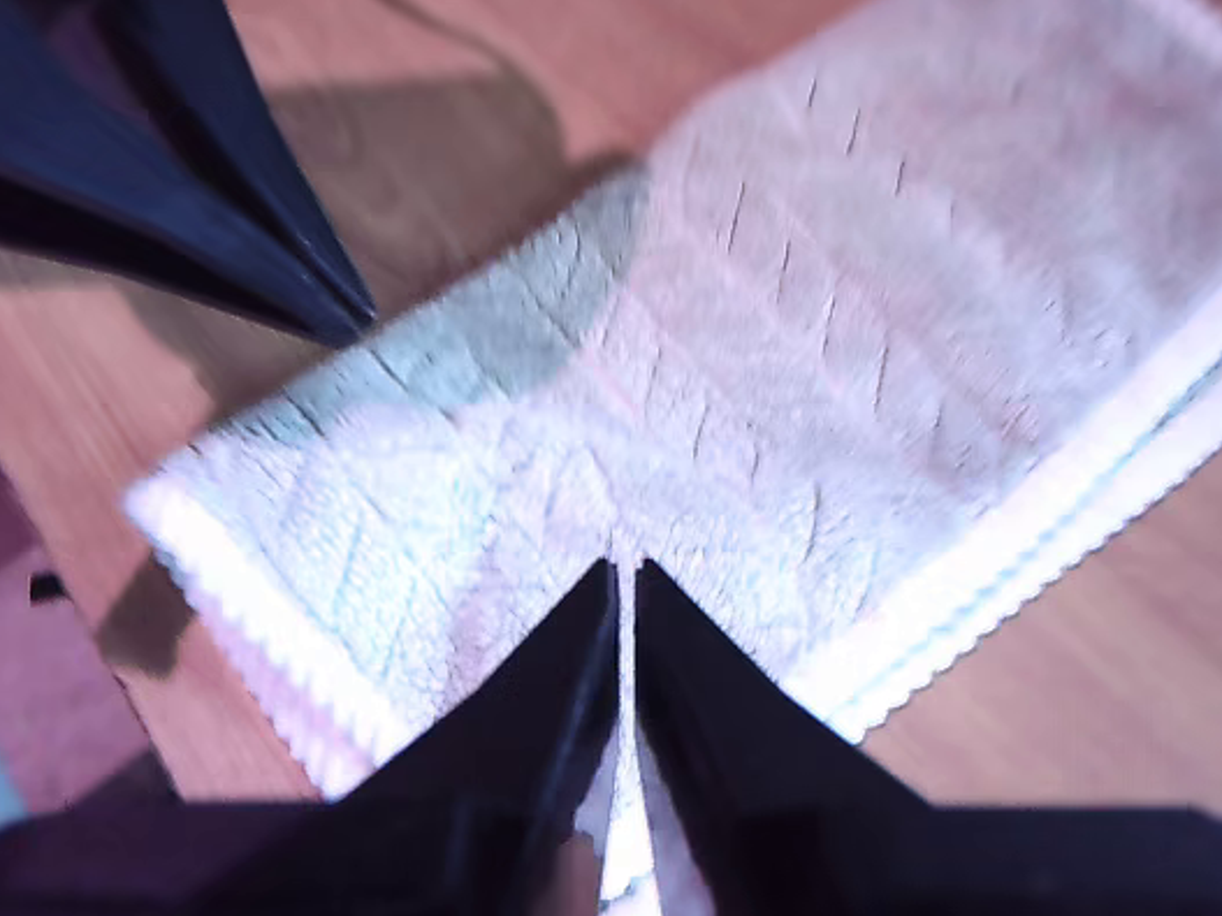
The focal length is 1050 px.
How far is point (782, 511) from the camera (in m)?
0.225
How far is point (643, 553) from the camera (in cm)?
22.3
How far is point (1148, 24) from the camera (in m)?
0.291
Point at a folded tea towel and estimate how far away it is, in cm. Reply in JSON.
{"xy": [828, 300], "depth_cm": 25.0}
